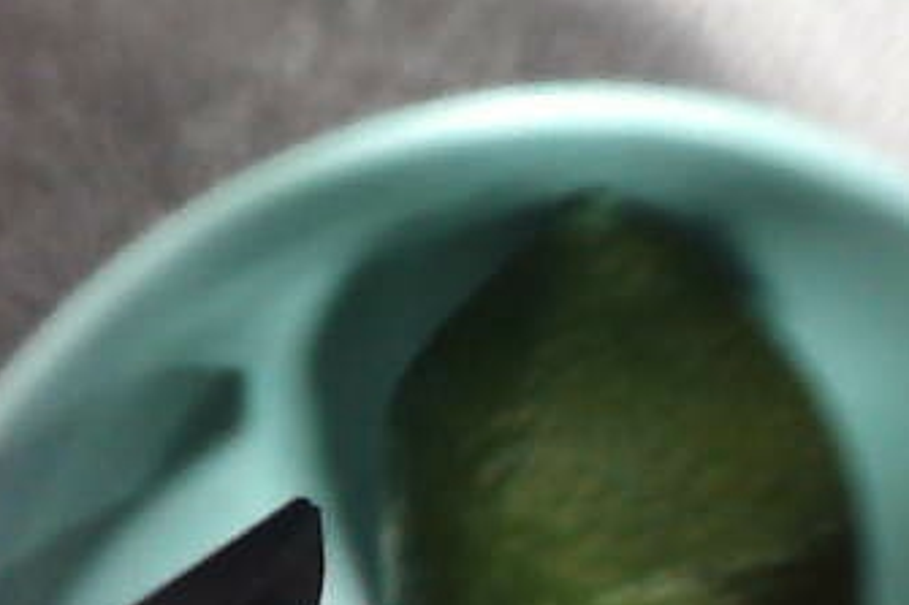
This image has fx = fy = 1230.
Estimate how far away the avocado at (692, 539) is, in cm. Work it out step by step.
Physical span ≈ 4.6 cm
Edges: (397, 551), (853, 534)
Span in the image = √((853 - 397)² + (551 - 534)²) = 456 px
Distance = focal length × physical span / span in the image = 1230 × 4.6 / 456 = 12.4 cm
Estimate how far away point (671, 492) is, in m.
0.117
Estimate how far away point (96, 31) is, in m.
0.151
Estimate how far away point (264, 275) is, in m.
0.132
